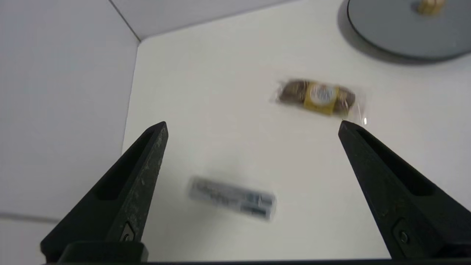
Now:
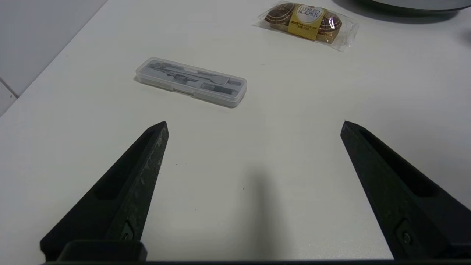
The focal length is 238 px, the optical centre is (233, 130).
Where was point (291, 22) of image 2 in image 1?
[306, 102]
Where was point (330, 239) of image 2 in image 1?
out of view
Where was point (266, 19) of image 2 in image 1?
[281, 98]
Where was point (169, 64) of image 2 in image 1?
[209, 180]
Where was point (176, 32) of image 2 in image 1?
[203, 124]
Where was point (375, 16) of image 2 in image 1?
[392, 60]
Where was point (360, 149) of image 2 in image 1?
on the gripper
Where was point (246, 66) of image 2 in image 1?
[271, 164]
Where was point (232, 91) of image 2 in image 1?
[265, 210]
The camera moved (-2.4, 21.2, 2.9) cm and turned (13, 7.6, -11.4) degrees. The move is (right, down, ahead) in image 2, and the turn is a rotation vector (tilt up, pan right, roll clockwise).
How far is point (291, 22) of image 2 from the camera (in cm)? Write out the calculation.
In image 1: (306, 102)
Lens distortion: small
Corrected for the turn = (306, 102) rotated by (-13, -7.6, 11.4) degrees = (272, 168)
Shift in y = 168 - 22 = 146 px
Pixels from centre = 168 - 130 = 38 px
Depth = (focal length × move down - pixels from centre × move ahead) / shift = (238 × 21.2 - 38 × 2.9) / 146 = (5045.6 - 110.2) / 146 = 4935.4 / 146 = 33.8 cm
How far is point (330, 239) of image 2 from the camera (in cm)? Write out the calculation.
In image 1: out of view, so can't triangulate
Depth ≈ 16.7 cm
